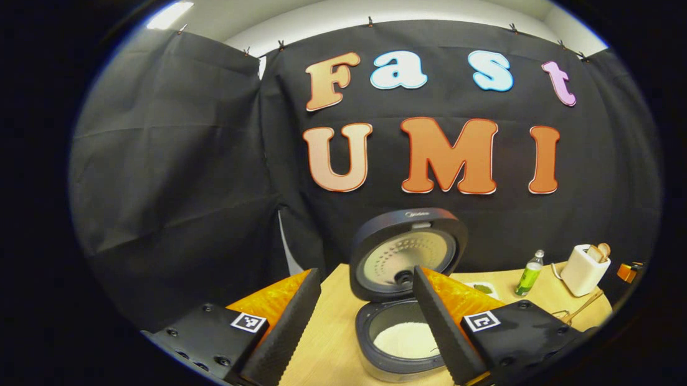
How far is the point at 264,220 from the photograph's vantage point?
957 mm

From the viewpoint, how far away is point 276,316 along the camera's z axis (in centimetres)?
8.2

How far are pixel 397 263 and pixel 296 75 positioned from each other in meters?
1.050

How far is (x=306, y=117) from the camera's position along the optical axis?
0.872m

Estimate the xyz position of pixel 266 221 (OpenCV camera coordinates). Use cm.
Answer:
(-40.2, 16.6, 96.9)

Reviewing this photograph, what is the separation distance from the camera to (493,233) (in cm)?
58.0

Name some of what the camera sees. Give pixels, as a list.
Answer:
- rice cooker [400,338]

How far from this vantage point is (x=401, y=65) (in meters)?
0.611

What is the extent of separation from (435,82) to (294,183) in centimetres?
86.5

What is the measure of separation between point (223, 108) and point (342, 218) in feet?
2.717

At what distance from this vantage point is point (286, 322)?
7.8 cm

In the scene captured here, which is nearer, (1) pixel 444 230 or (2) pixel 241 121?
(1) pixel 444 230

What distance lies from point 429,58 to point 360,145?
0.508 m

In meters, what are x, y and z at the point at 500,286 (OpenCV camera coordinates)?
(0.559, 0.404, 0.482)

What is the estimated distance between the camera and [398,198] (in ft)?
2.431

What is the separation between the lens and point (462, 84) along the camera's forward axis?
0.515 m

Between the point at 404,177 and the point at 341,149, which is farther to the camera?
the point at 341,149

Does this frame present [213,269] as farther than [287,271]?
No
